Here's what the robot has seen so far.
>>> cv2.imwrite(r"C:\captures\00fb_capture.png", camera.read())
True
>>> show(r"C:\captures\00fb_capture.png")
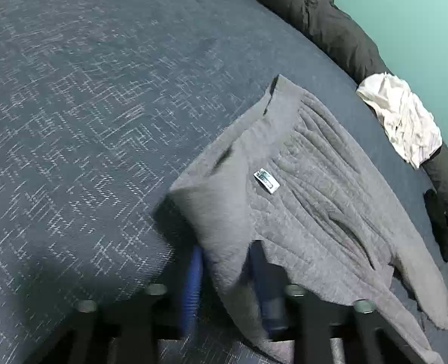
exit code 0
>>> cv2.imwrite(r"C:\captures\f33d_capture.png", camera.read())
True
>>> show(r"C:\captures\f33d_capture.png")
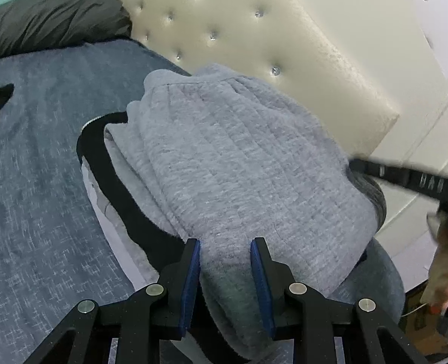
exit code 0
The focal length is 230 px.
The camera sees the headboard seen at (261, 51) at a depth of 43.6 cm.
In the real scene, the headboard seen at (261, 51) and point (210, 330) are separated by 49.3 cm, point to point.
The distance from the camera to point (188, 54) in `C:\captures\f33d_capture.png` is 56.4 cm.
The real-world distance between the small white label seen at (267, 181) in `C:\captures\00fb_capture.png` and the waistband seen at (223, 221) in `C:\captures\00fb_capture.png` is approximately 8.1 cm.
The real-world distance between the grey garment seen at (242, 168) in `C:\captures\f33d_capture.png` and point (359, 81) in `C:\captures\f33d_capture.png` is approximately 34.6 cm.
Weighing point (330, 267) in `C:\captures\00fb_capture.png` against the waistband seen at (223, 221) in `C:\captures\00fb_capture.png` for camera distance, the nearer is the waistband seen at (223, 221) in `C:\captures\00fb_capture.png`.
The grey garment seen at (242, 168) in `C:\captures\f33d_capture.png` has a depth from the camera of 15.2 cm.
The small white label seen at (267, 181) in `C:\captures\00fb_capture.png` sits 20.5 cm from the camera.
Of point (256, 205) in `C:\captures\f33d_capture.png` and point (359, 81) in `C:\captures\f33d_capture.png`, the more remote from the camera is point (359, 81) in `C:\captures\f33d_capture.png`.
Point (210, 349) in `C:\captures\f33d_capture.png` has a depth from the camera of 11.8 cm.
